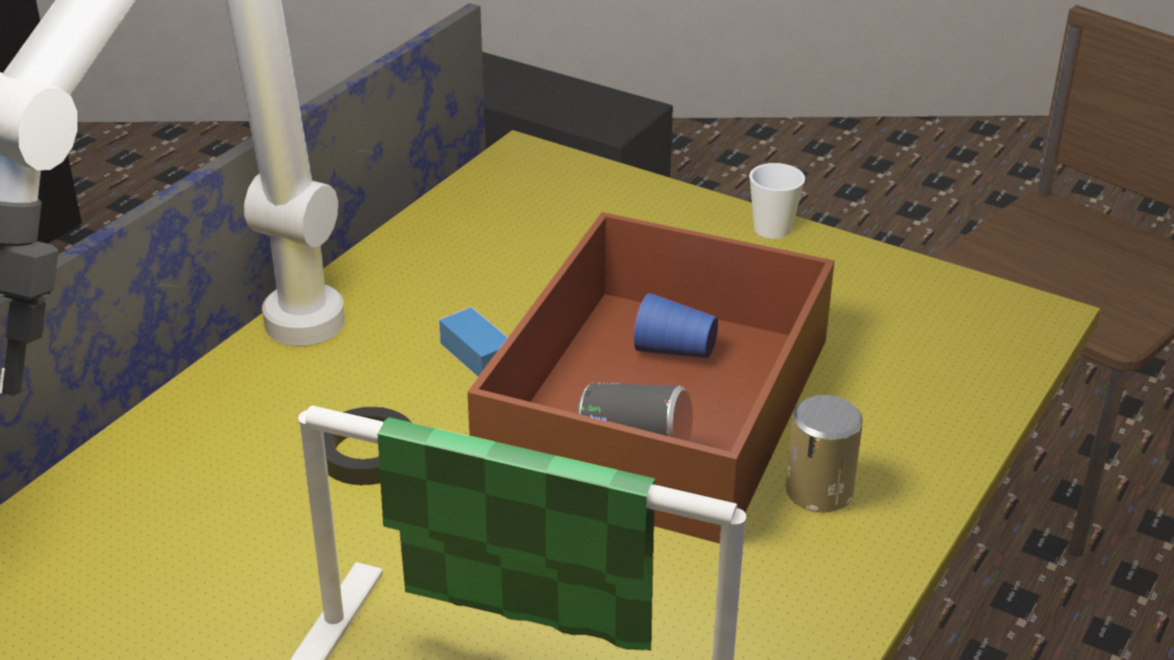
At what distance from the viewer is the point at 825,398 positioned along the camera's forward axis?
1741mm

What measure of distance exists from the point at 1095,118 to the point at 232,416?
1.867m

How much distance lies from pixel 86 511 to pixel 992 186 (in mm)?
2915

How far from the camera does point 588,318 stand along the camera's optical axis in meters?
2.048

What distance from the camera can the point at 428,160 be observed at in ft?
7.856

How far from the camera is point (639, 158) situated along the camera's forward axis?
3468mm

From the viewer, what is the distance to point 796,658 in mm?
1582

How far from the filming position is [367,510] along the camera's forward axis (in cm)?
175.5

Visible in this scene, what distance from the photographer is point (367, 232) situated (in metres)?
2.313

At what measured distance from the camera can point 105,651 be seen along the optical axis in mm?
1585

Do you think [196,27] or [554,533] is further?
[196,27]

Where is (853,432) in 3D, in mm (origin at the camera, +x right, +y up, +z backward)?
(279, -107, -1698)

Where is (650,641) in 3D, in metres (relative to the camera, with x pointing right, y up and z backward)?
(0.059, -0.289, -1.505)

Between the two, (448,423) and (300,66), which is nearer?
(448,423)

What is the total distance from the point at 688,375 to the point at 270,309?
0.523 meters

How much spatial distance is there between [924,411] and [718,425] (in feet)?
0.806

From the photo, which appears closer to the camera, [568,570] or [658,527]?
[568,570]
